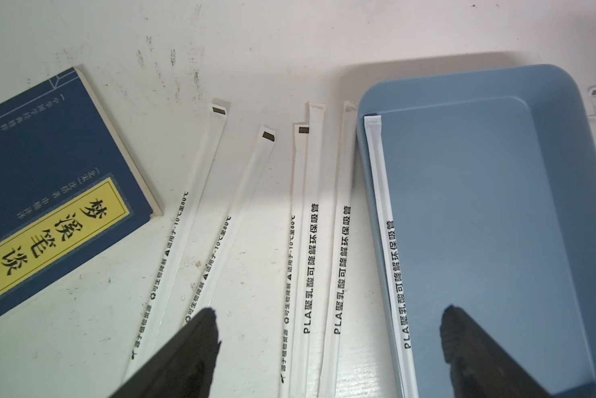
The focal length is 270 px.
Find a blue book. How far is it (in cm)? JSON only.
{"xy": [49, 184], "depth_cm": 19.4}
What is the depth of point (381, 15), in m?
0.256
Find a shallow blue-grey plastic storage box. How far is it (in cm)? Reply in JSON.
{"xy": [509, 247], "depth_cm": 23.3}
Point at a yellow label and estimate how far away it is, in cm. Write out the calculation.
Location: (93, 212)
Edge pixels: (41, 217), (64, 255)
Apparent size = √((64 - 41)² + (255 - 217)²) = 44 px
Real size ≈ 3.0 cm
Distance from the camera = focal length × real size / apparent size = 270 × 3.0 / 44 = 18.4 cm
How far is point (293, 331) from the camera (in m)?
0.205
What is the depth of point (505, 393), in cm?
6.6
